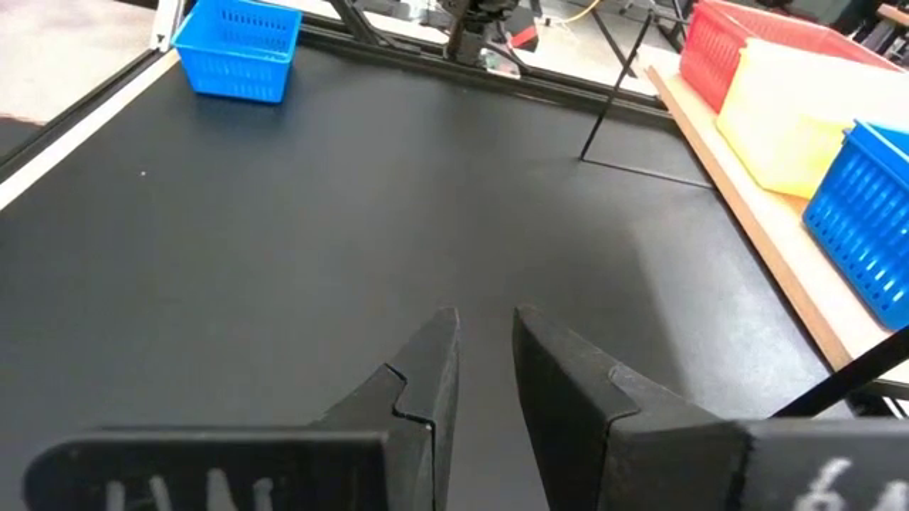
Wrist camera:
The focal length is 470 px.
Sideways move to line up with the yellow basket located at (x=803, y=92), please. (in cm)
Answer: Right 20.6 cm.
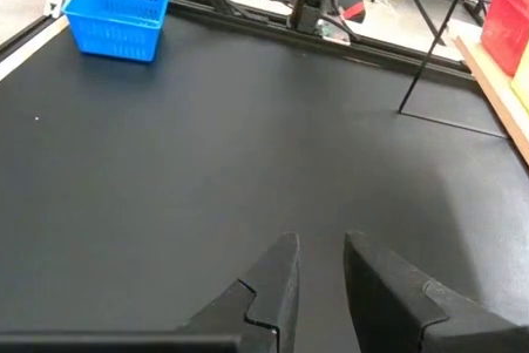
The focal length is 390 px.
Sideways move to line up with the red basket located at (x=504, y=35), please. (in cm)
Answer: Right 21.3 cm.
